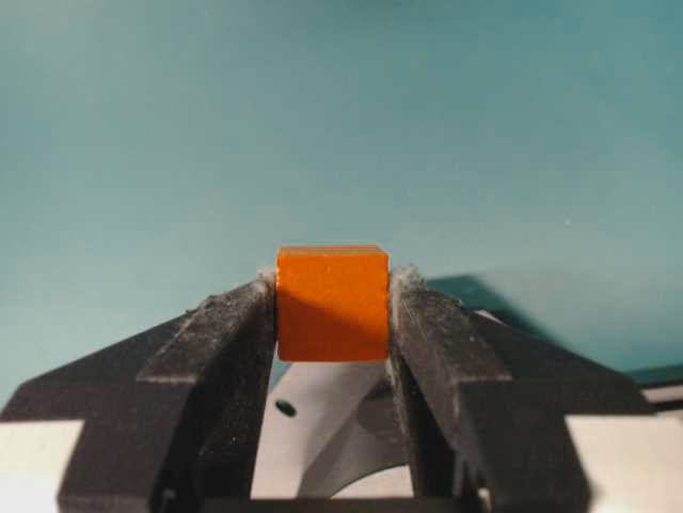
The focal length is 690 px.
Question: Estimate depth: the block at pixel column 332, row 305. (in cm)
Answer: 14.2

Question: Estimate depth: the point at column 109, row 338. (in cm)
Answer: 38.0

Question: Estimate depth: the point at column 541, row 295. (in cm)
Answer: 35.8

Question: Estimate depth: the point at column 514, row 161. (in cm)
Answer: 35.1

